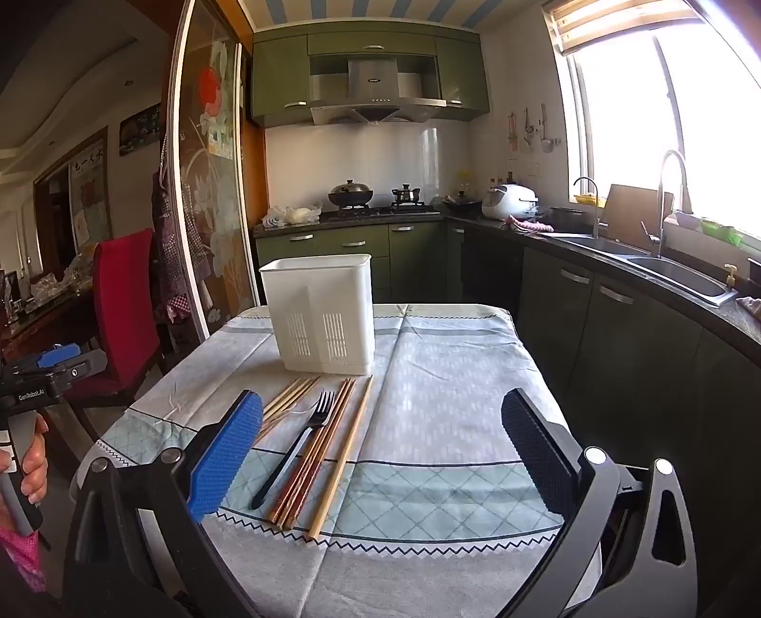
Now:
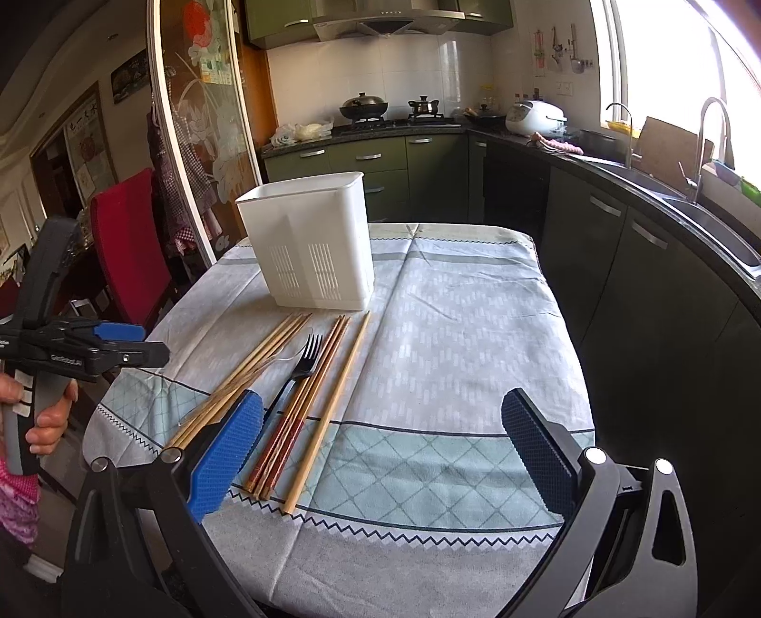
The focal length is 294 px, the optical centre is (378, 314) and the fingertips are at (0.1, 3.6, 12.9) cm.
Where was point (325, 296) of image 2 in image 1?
[332, 361]
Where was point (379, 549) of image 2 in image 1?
[403, 563]
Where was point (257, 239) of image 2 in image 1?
[275, 306]
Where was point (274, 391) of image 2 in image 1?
[291, 439]
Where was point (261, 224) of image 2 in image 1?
[281, 292]
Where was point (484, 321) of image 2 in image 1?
[472, 379]
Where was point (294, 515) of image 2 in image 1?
[318, 541]
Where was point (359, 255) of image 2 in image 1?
[366, 326]
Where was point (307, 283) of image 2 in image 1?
[317, 348]
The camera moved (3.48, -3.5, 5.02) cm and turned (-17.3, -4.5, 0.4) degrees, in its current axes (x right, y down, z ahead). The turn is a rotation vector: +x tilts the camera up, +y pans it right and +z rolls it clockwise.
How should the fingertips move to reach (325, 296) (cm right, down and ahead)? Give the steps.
Match in image 1: (332, 361)
Lens distortion: small
Corrected for the turn = (332, 361) rotated by (17.3, 4.5, -0.4) degrees = (356, 272)
Parallax in x = 356 - 325 = 31 px
Pixels from centre = 356 - 378 = -22 px
Depth = (focal length × move right - pixels from centre × move ahead) / parallax = (294 × 3.48 - (-22) × 5.02) / 31 = (1023.12 - (-110.44)) / 31 = 1133.56 / 31 = 36.6 cm
Right of the camera = (x - centre x) × depth / focal length = (325 - 378) × 36.6 / 294 = -6.6 cm
Down from the camera = (y - centre y) × depth / focal length = (296 - 314) × 36.6 / 294 = -2.2 cm
From the fingertips = (right, down, depth) - fingertips = (-6.6, -2.2, 36.6) - (0.1, 3.6, 12.9) = (-6.7, -5.8, 23.7) cm
Between the fingers? no
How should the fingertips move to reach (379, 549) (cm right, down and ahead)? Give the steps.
Match in image 1: (403, 563)
Lens distortion: noticeable, but triangulation still works here
Corrected for the turn = (403, 563) rotated by (17.3, 4.5, -0.4) degrees = (421, 440)
Parallax in y = 440 - 549 = -109 px
Pixels from centre = 440 - 314 = 126 px
Depth = (focal length × move down - pixels from centre × move ahead) / parallax = (294 × (-3.5) - 126 × 5.02) / (-109) = (-1029 - 632.52) / (-109) = -1661.52 / (-109) = 15.2 cm
Right of the camera ≈ 0.1 cm
Down from the camera ≈ 16.0 cm
From the fingertips = (right, down, depth) - fingertips = (0.1, 16.0, 15.2) - (0.1, 3.6, 12.9) = (0.0, 12.4, 2.3) cm
Between the fingers? no
